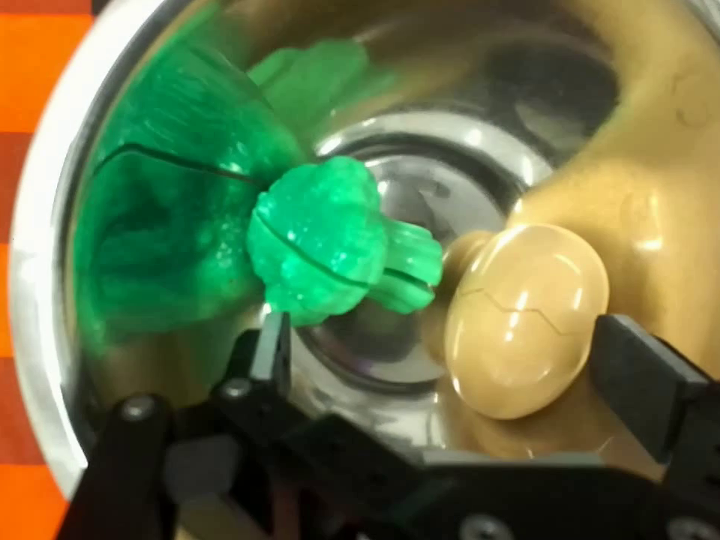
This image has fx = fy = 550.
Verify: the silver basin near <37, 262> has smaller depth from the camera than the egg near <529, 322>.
Yes
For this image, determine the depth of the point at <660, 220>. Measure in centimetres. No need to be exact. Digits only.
17
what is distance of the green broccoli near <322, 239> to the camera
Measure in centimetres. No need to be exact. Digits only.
16
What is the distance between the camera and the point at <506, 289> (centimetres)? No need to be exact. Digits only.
17
